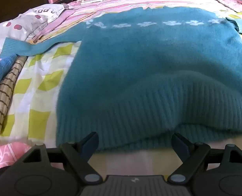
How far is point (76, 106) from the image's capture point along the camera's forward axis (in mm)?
203

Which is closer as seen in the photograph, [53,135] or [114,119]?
[114,119]

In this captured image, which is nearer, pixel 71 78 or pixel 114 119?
pixel 114 119

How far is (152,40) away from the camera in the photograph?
0.971 feet

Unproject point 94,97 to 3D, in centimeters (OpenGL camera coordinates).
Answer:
(-3.9, 0.1, -21.2)

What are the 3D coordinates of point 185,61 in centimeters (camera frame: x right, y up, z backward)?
(11.2, 6.6, -23.2)

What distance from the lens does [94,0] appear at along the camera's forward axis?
96.0 centimetres

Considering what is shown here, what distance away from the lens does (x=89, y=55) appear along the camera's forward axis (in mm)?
284

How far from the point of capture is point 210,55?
0.770 ft

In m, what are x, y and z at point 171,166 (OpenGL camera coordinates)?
(0.055, -0.077, -0.143)

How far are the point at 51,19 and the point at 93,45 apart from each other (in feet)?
1.798

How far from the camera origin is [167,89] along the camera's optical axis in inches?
6.45

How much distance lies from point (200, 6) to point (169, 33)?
48.5 centimetres

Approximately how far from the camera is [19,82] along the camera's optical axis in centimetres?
31.5

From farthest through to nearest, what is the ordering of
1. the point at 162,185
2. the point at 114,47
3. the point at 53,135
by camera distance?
the point at 114,47
the point at 53,135
the point at 162,185

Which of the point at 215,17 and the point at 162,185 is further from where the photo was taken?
the point at 215,17

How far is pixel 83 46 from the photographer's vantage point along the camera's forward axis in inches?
12.11

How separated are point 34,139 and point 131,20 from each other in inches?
16.22

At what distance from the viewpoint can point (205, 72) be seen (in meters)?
0.208

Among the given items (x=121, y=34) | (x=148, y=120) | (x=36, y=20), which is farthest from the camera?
(x=36, y=20)

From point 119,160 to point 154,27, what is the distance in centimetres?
33.0

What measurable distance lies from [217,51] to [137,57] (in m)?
0.170

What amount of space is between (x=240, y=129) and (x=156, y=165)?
11.9cm
